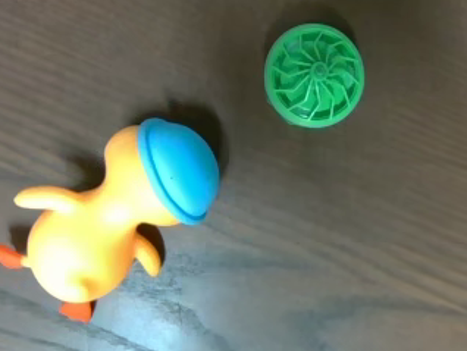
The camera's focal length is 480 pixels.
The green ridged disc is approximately 51 millimeters in width.
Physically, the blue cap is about 50 millimeters in length.
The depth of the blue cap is 216 millimeters.
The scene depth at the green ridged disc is 238 millimeters.
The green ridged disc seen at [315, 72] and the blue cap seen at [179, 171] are 84 millimeters apart.
